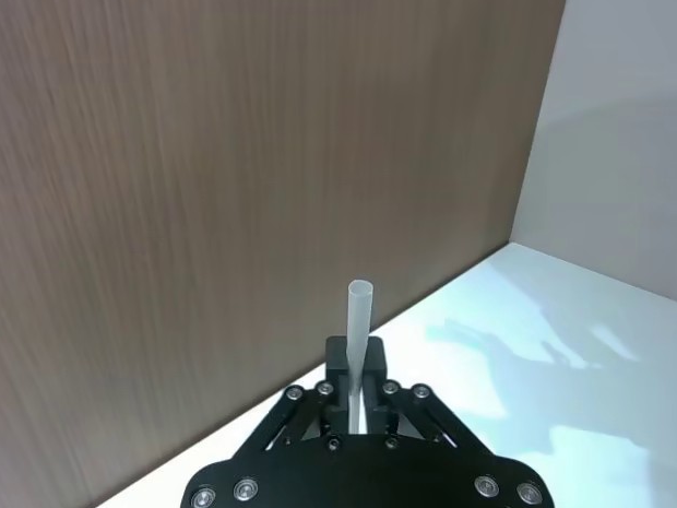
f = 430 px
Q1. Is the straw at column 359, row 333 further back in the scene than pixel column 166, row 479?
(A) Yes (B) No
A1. B

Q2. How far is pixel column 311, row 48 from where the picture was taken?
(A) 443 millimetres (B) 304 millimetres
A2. B

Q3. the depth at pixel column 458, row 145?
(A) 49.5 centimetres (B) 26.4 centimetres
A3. A

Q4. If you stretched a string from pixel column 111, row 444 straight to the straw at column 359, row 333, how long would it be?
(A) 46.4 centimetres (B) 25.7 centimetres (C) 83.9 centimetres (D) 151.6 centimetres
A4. B

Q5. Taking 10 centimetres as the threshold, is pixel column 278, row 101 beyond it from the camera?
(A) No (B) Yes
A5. B

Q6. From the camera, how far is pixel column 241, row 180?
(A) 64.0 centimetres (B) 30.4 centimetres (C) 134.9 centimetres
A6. B

